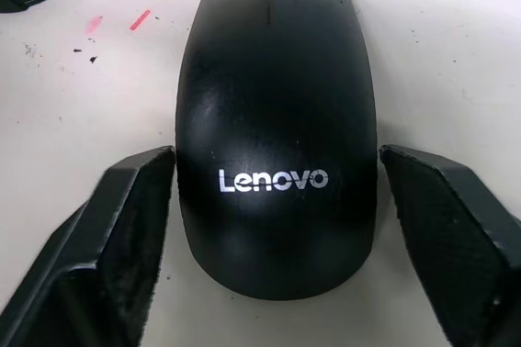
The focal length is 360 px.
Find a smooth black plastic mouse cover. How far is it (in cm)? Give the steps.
Position in the image: (277, 115)
Edges: (176, 135), (375, 135)
Apparent size = 375 - 176 = 199 px
Actual size ≈ 5.4 cm
Distance = focal length · actual size / apparent size = 360 · 5.4 / 199 = 9.8 cm
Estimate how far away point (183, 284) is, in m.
0.10
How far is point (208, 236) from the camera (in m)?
0.09
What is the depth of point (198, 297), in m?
0.10
